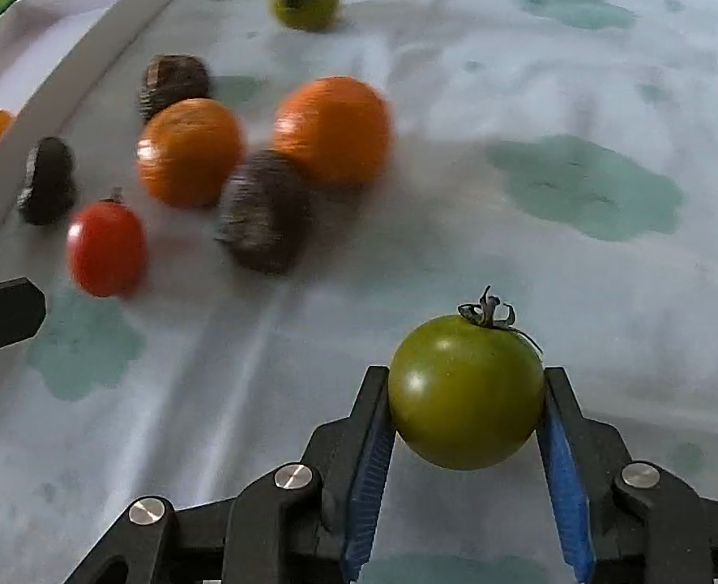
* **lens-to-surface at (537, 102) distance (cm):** 18.0
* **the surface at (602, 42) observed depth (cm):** 19.2
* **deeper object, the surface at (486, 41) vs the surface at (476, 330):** surface at (486, 41)
